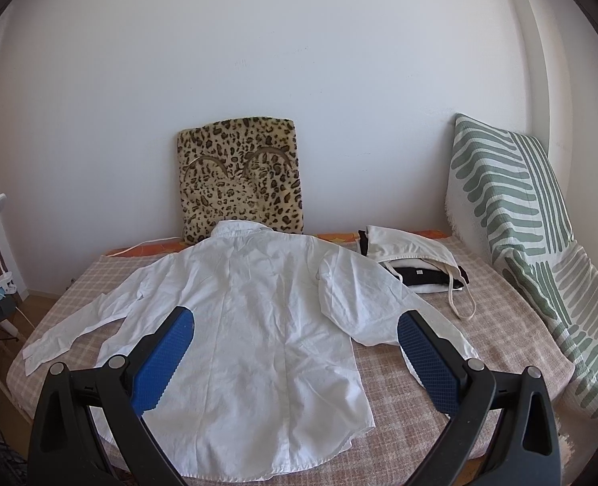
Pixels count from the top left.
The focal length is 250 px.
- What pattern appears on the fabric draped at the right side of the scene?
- The fabric has green stripes on a white background.
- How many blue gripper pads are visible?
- Two pads.
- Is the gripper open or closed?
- The gripper is open.
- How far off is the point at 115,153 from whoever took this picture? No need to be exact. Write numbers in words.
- Sixty-five centimetres
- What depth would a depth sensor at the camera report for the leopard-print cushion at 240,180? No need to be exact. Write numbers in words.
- Sixty-eight centimetres
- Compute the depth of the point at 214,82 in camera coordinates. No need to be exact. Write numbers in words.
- Sixty centimetres
